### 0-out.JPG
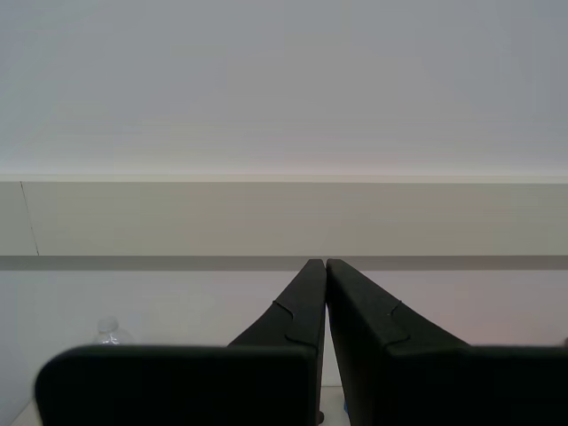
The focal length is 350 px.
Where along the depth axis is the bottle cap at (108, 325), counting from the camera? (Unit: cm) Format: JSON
{"value_cm": 46.7}

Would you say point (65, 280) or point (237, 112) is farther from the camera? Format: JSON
{"value": "point (65, 280)"}

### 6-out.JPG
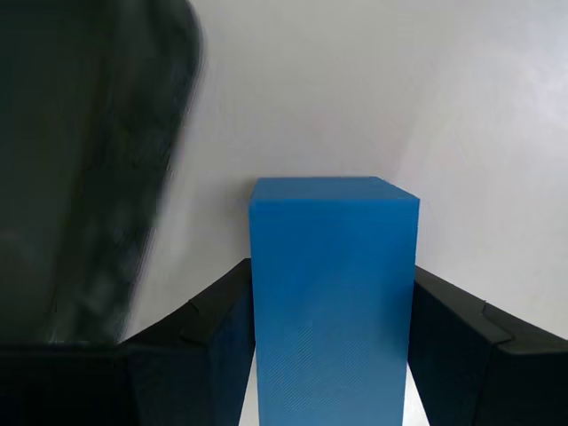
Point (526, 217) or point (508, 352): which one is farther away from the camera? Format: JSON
{"value": "point (526, 217)"}

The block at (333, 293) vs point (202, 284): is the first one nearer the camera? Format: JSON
{"value": true}

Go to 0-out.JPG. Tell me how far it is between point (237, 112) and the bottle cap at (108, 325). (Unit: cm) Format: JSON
{"value_cm": 33.6}

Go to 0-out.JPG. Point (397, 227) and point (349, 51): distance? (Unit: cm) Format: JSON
{"value_cm": 19.8}

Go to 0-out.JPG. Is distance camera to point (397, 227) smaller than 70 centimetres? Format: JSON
{"value": true}

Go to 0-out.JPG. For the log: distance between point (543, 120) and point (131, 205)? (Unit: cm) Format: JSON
{"value_cm": 46.9}

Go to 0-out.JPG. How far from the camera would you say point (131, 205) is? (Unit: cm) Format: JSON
{"value_cm": 38.3}

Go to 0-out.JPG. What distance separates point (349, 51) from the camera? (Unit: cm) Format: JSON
{"value_cm": 35.3}

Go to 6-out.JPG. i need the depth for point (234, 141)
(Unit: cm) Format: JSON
{"value_cm": 10.9}

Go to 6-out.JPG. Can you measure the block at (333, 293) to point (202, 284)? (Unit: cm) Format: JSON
{"value_cm": 5.8}

